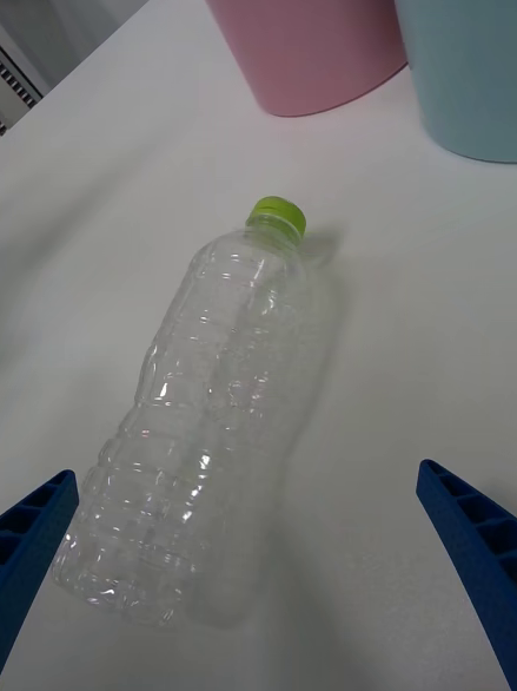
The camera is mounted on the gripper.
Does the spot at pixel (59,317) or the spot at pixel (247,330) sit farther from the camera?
The spot at pixel (59,317)

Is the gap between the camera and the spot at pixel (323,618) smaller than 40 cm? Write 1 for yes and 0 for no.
1

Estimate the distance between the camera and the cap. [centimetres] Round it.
24 cm

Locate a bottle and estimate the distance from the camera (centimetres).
(209,427), 20 cm

